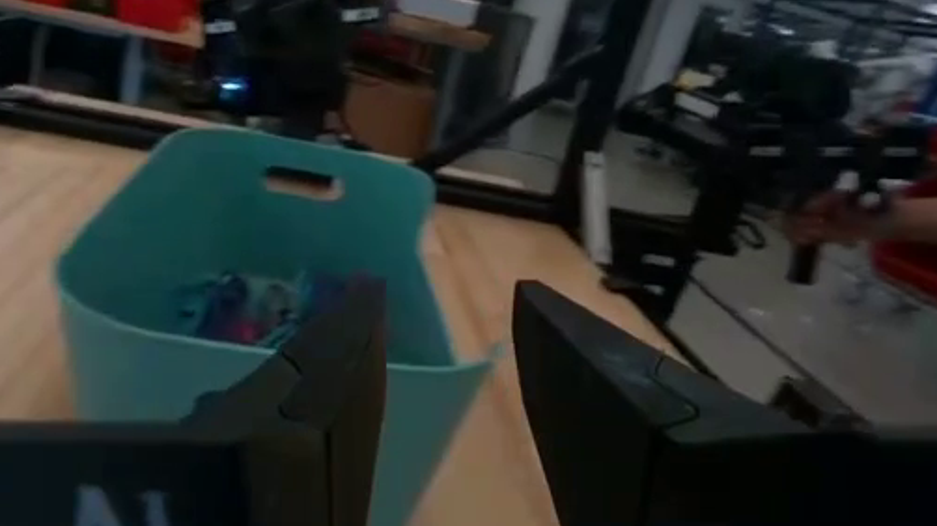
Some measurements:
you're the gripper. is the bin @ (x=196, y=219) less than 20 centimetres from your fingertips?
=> no
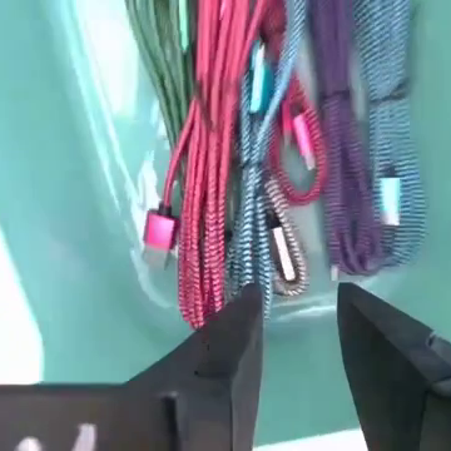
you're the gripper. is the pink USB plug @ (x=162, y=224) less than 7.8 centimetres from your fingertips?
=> no
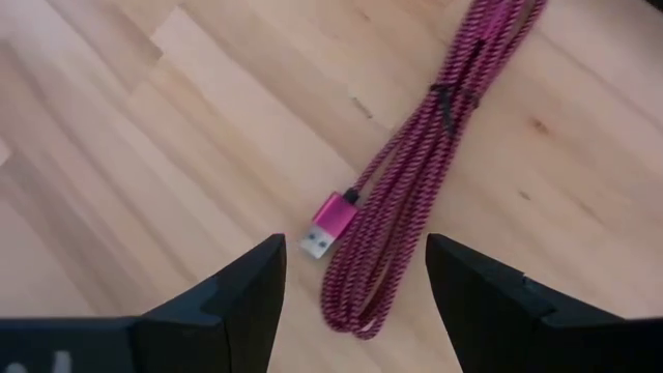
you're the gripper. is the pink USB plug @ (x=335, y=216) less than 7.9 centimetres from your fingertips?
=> yes
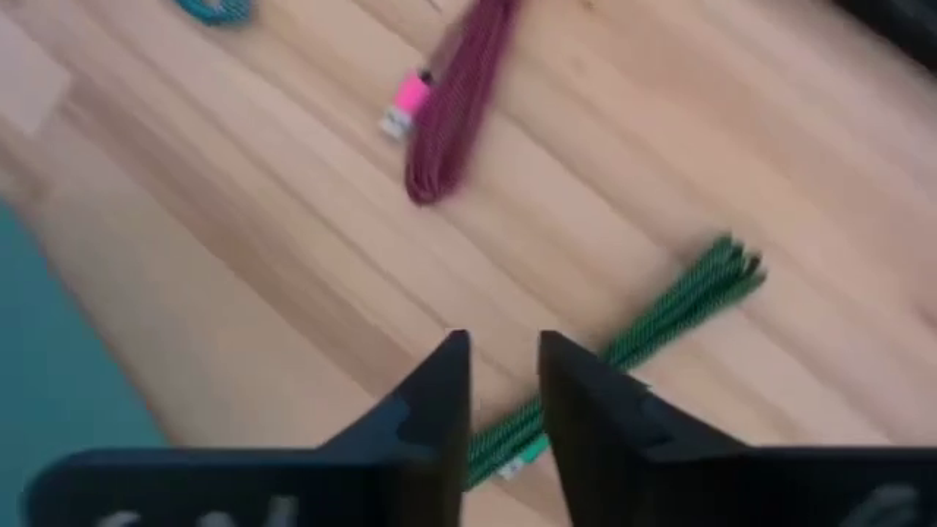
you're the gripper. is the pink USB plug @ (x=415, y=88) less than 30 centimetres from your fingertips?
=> yes
